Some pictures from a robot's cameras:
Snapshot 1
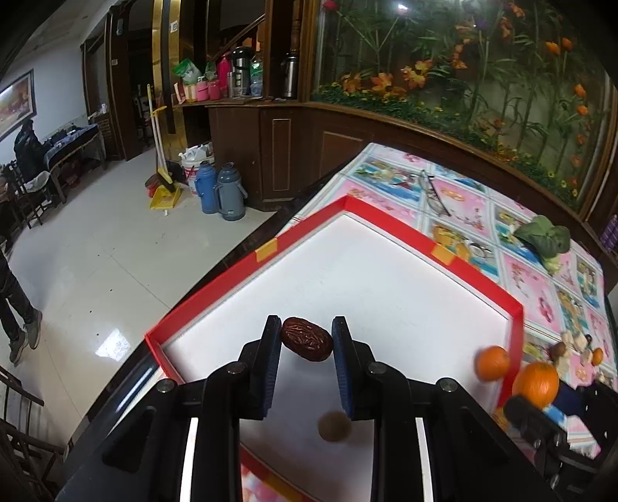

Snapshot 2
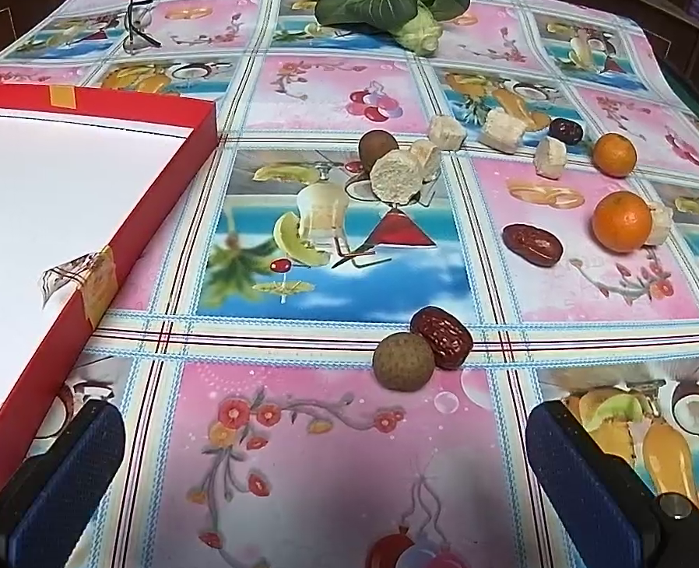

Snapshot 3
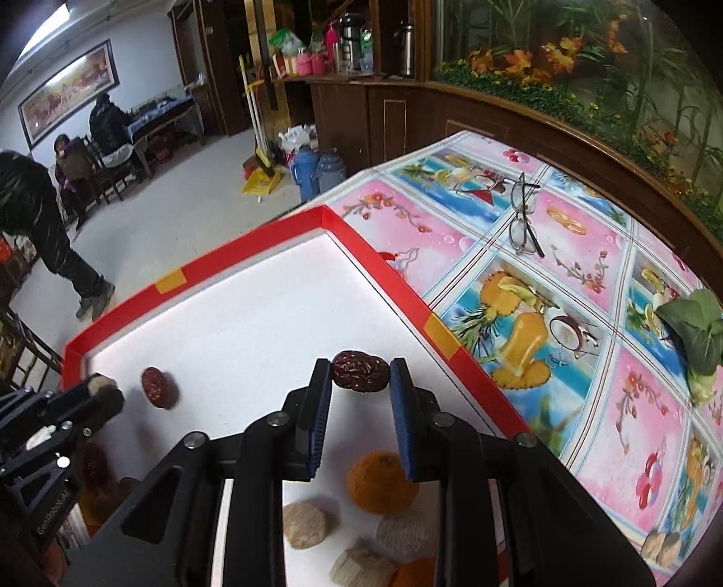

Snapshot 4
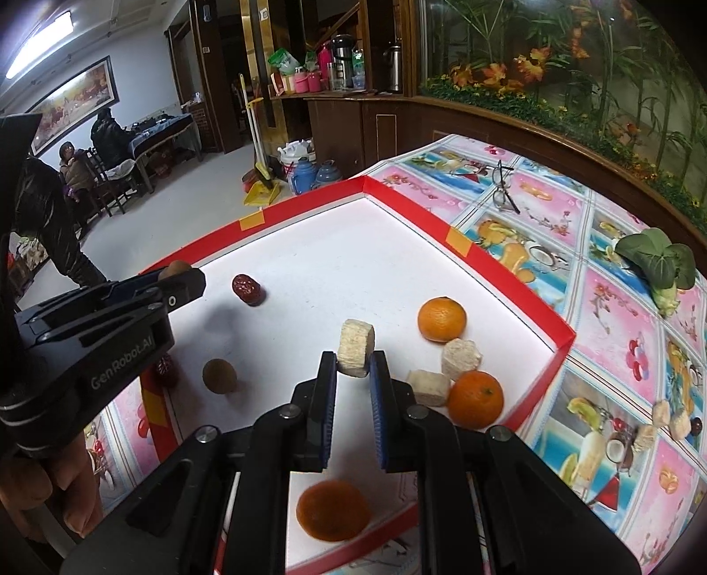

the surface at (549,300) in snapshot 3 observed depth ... 0.181 metres
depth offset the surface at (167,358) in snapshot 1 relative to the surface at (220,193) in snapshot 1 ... -1.193 metres
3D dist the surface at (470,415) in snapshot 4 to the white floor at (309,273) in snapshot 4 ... 0.156 metres
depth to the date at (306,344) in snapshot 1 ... 0.116 metres
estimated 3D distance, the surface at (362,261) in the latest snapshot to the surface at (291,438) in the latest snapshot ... 0.172 metres
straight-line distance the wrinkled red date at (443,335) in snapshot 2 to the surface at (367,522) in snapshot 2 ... 0.074 metres
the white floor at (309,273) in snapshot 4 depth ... 0.216 metres
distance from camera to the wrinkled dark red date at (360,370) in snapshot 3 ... 0.124 metres
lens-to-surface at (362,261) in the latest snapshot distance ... 0.223 metres
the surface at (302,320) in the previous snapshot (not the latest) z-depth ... 0.172 metres
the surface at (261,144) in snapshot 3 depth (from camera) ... 1.646 metres
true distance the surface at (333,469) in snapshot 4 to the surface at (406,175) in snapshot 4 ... 0.333 metres
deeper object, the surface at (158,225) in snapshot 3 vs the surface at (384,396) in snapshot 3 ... the surface at (158,225) in snapshot 3
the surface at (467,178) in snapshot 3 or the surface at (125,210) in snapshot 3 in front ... the surface at (467,178) in snapshot 3
